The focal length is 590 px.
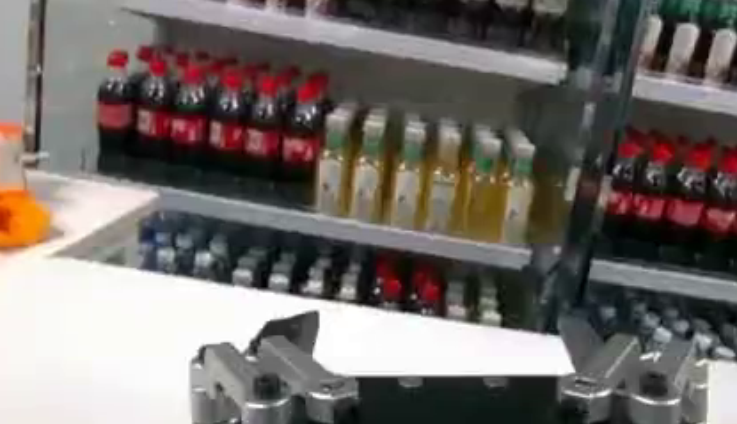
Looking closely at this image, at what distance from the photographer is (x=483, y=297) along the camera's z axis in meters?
1.267

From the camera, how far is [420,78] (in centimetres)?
133.8

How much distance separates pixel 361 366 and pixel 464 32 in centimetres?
77.4

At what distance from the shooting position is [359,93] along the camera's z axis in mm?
1383

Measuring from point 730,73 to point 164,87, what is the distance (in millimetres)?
1097

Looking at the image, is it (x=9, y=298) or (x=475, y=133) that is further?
(x=475, y=133)

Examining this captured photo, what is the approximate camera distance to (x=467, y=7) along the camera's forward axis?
1080mm

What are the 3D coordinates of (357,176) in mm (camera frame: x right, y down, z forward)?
(-19, -69, 1131)

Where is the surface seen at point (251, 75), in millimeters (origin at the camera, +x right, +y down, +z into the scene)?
(-237, -279, 1198)

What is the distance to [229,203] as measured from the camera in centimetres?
112.2

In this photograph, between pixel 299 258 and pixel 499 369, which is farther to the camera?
pixel 299 258

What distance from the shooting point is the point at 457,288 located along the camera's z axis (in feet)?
4.205

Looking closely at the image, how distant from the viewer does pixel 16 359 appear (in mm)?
458

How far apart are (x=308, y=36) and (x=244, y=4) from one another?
14.5 centimetres

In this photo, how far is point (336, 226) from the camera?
3.701 ft

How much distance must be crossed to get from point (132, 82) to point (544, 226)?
824 millimetres

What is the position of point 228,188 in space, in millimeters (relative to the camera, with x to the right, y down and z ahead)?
(-270, -46, 1156)

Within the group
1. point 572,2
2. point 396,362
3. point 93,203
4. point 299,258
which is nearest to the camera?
point 396,362

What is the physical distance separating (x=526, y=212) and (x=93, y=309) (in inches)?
31.77

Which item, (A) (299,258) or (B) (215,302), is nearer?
(B) (215,302)

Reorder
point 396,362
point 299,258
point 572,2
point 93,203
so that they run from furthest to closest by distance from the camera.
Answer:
1. point 299,258
2. point 572,2
3. point 93,203
4. point 396,362

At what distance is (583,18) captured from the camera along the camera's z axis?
101.6 cm

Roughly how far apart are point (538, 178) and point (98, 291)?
2.704ft
